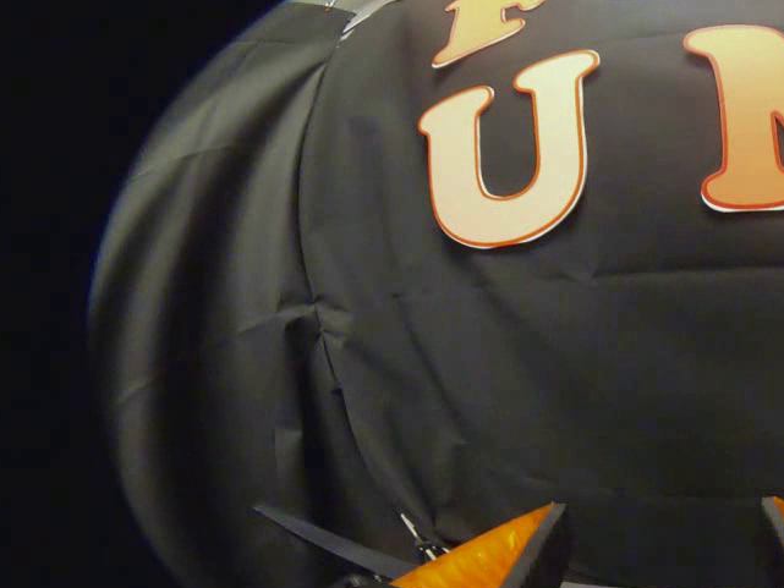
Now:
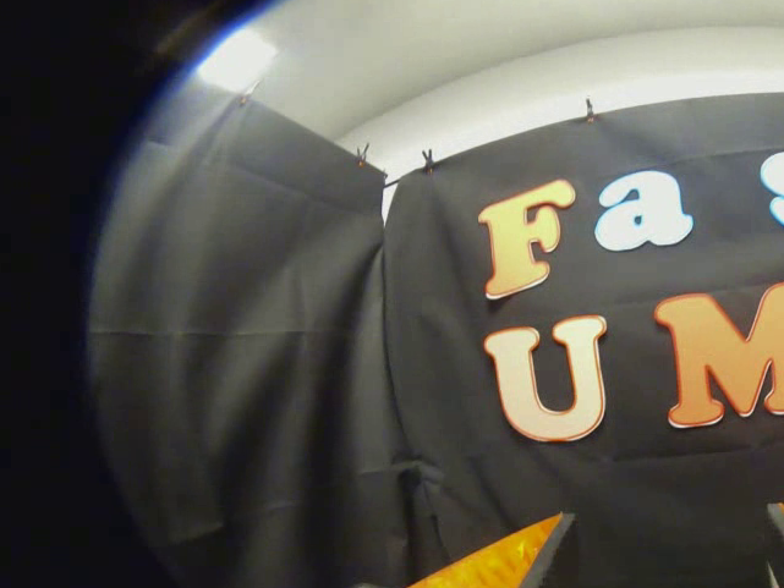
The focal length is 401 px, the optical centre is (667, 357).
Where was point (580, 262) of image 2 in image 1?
[572, 12]
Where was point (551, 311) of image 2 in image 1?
[518, 62]
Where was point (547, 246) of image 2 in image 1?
[527, 6]
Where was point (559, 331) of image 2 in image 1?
[524, 78]
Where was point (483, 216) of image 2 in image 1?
[452, 6]
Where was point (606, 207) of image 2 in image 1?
out of view
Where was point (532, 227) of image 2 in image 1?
out of view
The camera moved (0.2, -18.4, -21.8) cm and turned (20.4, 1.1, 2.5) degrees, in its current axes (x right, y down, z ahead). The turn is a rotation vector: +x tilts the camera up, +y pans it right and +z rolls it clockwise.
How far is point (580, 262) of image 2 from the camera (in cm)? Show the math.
Same point in image 1: (572, 12)
Lens distortion: too large to triangulate
Depth ≈ 68.3 cm
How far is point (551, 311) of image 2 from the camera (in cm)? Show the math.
Same point in image 1: (518, 62)
Lens distortion: too large to triangulate
Depth ≈ 68.4 cm
